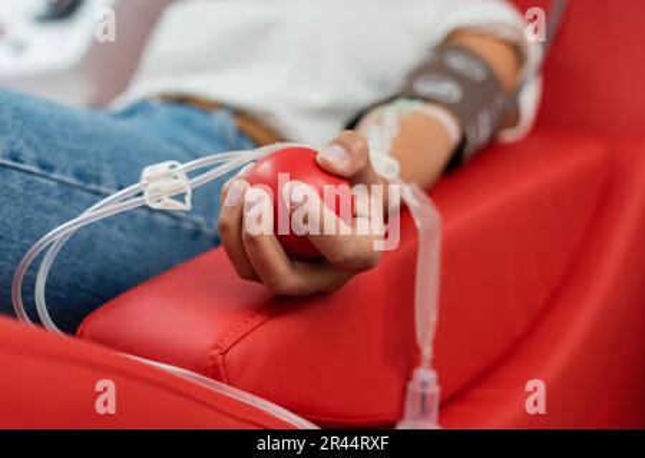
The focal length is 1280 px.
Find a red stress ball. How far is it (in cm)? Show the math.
Location: (303, 173)
Edges: (288, 148), (308, 259)
Size in pixels = √((308 − 288)² + (259 − 148)²) = 113 px
Actual size ≈ 6.6 cm
Distance = focal length × actual size ÷ size in pixels = 1280 × 6.6 ÷ 113 = 74.8 cm
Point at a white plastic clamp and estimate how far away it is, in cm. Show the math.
Location: (166, 186)
Edges: (145, 168), (191, 206)
Size in pixels = √((191 − 145)² + (206 − 168)²) = 60 px
Actual size ≈ 3.5 cm
Distance = focal length × actual size ÷ size in pixels = 1280 × 3.5 ÷ 60 = 74.7 cm
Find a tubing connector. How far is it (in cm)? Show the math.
Location: (422, 401)
Edges: (416, 428), (427, 368)
Size in pixels = √((427 − 416)² + (428 − 368)²) = 61 px
Actual size ≈ 4.1 cm
Distance = focal length × actual size ÷ size in pixels = 1280 × 4.1 ÷ 61 = 86.0 cm
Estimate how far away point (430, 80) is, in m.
1.03
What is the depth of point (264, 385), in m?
0.75
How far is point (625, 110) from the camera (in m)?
1.18
